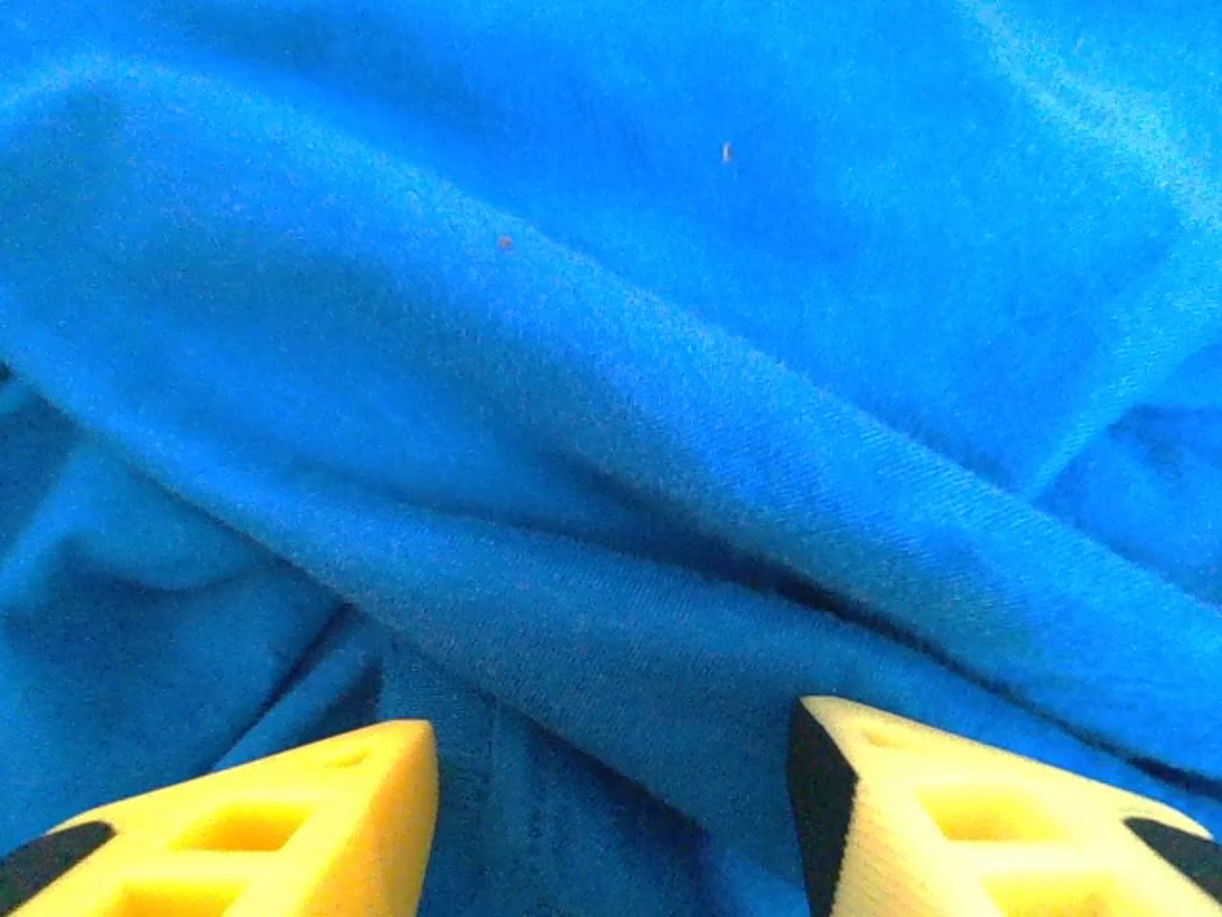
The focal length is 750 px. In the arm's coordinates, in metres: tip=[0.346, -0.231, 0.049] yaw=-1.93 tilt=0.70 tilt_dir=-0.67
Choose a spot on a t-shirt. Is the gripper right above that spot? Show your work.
T-shirt: pixel (631, 384)
Where the gripper would land: (611, 738)
Offset right in the picture ≈ -0.002 m
Offset up in the picture ≈ 0.040 m
Picture right, in the arm's axes = (cos(yaw), sin(yaw)) = (cos(-1.93), sin(-1.93)) = (-0.352, -0.936)
Picture up, in the arm's axes = (-sin(yaw), cos(yaw)) = (0.936, -0.352)
Move = offset right * picture right + offset up * picture up = -0.002 * (-0.352, -0.936) + 0.040 * (0.936, -0.352) = (0.038, -0.012) m
Goal = tip + move = (0.346, -0.231) + (0.038, -0.012) = (0.384, -0.243) m
Distance to move = sqrt(0.038^2 + (-0.012)^2) = 0.040 m
Lined up (within 0.02 m)? 0.040 >= 0.02, so no
